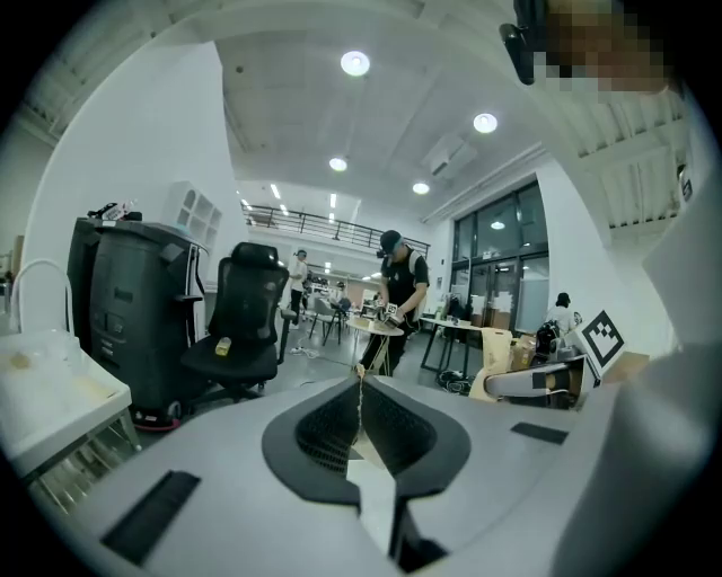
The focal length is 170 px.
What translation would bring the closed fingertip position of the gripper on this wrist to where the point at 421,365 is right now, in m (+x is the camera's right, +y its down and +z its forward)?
(0.905, 1.089, 2.271)

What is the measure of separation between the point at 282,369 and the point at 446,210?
7.006 meters

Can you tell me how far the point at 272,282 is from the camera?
1.199 m

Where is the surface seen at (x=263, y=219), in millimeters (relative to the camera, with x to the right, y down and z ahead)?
(-3864, -2833, 5954)

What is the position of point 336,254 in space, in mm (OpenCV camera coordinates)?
(-912, -1372, 6320)

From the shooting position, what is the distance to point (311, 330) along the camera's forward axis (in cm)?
308.8

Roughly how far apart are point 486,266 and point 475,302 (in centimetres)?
113.8

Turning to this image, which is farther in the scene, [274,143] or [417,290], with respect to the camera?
[274,143]

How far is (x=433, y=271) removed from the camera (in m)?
6.511

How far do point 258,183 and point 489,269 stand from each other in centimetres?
875.3

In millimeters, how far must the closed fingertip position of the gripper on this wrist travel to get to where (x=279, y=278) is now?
1289

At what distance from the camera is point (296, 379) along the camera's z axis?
1526 mm

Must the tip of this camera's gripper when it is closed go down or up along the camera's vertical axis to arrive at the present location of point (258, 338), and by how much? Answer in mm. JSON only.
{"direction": "down", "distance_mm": 286}

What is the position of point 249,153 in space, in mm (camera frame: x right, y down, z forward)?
(-3969, -4902, 4482)

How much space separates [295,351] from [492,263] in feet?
17.594

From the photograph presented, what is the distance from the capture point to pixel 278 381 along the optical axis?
4.610 ft

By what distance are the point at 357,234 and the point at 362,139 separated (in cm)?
343.9

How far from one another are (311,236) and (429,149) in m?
4.879

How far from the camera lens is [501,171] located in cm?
323.3

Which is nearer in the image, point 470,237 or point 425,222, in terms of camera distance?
point 470,237

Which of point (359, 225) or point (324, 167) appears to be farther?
point (359, 225)

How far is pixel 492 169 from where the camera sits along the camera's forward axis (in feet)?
11.492

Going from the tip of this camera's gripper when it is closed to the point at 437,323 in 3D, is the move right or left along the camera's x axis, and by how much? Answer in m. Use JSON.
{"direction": "right", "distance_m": 1.091}

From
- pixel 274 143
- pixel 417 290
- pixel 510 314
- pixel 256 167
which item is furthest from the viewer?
pixel 256 167

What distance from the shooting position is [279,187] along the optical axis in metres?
5.817

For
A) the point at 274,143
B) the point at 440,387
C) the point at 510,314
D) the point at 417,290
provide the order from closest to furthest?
the point at 417,290 → the point at 440,387 → the point at 510,314 → the point at 274,143

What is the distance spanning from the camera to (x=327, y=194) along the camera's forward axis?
6.254 metres
